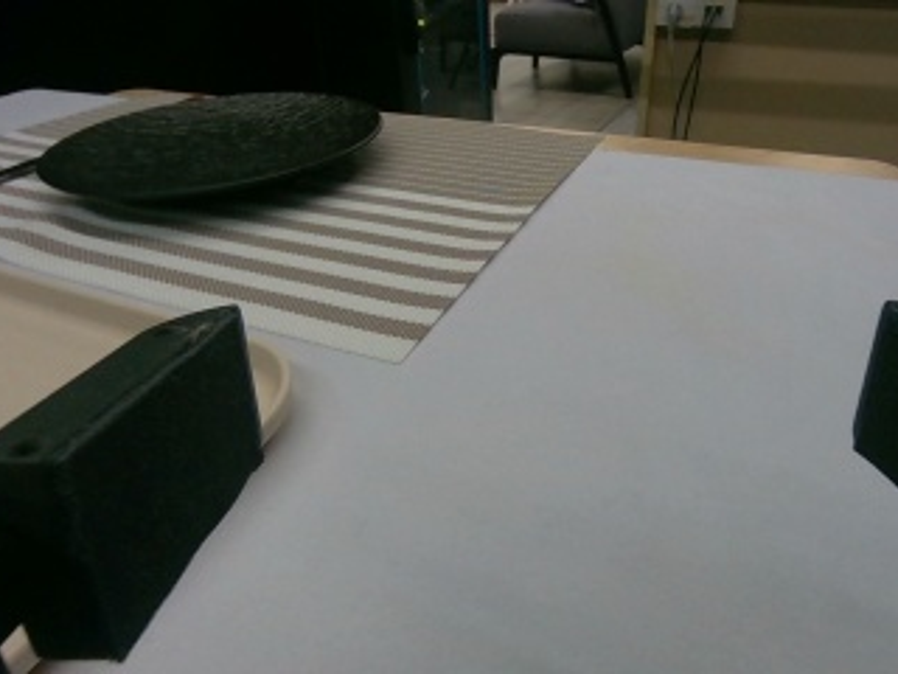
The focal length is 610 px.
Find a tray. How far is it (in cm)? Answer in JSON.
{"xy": [15, 329], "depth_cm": 24.5}
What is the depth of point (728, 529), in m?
0.166
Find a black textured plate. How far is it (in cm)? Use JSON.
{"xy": [192, 147], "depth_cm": 41.7}
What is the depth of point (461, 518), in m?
0.172
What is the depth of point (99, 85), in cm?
101.8
